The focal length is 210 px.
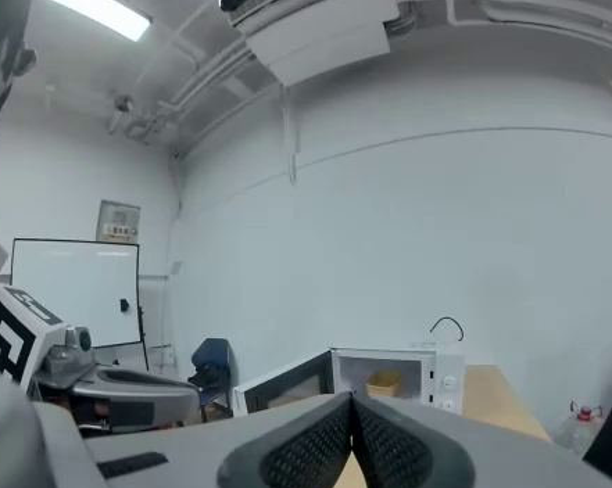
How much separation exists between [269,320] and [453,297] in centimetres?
119.1

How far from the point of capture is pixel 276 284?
144.6 cm

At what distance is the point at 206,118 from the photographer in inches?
83.60

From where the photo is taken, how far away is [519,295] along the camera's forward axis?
2.203 ft

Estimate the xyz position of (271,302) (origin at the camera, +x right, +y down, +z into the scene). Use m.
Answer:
(-0.252, 0.404, 1.451)

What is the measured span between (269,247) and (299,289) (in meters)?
0.38

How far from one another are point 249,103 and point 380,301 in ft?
6.92

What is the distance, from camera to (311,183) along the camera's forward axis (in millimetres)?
1437

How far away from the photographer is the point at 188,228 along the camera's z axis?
2193 mm

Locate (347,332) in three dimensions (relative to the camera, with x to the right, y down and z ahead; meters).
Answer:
(0.229, 0.509, 1.125)

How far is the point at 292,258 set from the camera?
55.60 inches

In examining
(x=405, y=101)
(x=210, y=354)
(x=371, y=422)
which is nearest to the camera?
(x=371, y=422)

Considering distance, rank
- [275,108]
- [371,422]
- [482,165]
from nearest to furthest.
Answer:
[371,422], [482,165], [275,108]

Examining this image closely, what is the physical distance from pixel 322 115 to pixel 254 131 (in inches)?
26.72

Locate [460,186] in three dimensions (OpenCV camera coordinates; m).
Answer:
(0.799, -0.348, 0.938)

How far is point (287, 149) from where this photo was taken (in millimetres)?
1563

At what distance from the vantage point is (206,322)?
182.9 cm

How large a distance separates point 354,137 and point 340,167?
227 millimetres

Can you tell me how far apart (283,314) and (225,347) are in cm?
68.6

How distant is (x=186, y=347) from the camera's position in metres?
1.98

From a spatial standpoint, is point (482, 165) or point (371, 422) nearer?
point (371, 422)

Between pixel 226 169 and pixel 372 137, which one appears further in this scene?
pixel 226 169

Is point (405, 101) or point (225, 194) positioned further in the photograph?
point (225, 194)
